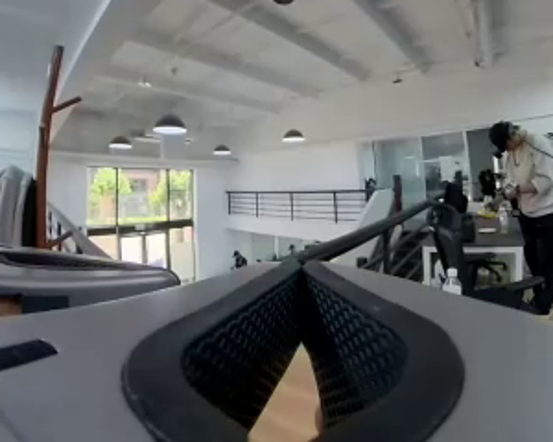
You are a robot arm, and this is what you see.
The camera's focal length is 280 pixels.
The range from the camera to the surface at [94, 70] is 180cm.
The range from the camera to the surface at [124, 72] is 424cm.
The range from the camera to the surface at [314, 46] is 409cm.
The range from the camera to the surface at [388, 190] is 592cm.
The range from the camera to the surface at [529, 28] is 284cm.
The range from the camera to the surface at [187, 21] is 327cm.
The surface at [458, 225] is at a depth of 138cm.
